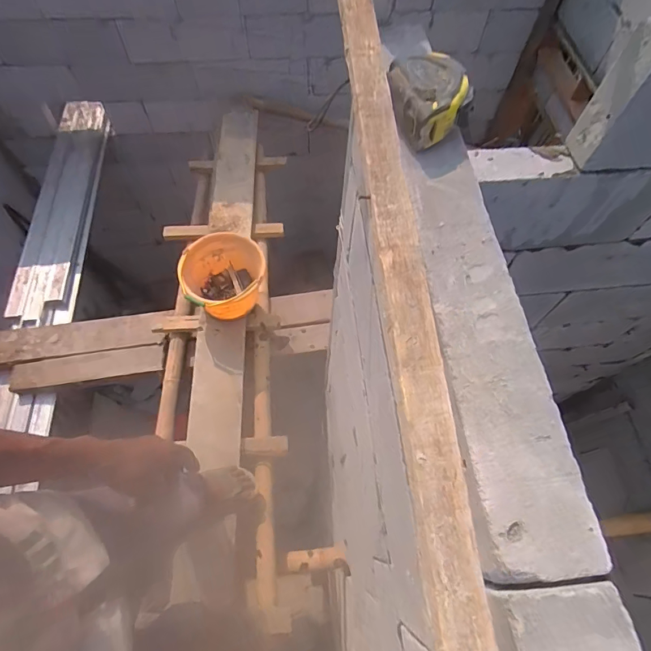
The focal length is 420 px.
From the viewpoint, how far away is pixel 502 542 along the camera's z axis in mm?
269

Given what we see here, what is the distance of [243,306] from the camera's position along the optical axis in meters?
1.46

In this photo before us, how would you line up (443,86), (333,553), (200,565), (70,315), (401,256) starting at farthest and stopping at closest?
1. (70,315)
2. (333,553)
3. (200,565)
4. (443,86)
5. (401,256)

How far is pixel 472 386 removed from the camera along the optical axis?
12.40 inches

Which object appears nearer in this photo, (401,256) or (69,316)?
(401,256)

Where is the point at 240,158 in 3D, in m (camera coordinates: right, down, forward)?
(-0.383, -0.757, 1.880)

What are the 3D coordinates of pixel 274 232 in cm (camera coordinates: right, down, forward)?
(-22.0, -40.0, 178.4)

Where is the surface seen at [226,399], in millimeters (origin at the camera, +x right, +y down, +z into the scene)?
(-349, 263, 1468)

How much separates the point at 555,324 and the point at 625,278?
23.6cm

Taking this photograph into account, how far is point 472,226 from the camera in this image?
15.04 inches

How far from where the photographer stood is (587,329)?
50.97 inches

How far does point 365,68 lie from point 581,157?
53.2 cm

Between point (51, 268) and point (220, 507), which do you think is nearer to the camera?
point (220, 507)

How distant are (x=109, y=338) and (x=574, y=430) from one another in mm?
2062

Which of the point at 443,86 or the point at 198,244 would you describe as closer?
the point at 443,86

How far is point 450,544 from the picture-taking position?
0.20m

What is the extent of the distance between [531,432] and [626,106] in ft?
1.84

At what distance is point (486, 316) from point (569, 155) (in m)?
0.55

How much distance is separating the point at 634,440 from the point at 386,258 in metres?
1.98

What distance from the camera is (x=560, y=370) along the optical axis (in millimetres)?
1668

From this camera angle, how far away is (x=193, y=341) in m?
1.60

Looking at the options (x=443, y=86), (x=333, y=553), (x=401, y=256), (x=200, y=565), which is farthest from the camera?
(x=333, y=553)

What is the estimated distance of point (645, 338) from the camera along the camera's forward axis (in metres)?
1.44
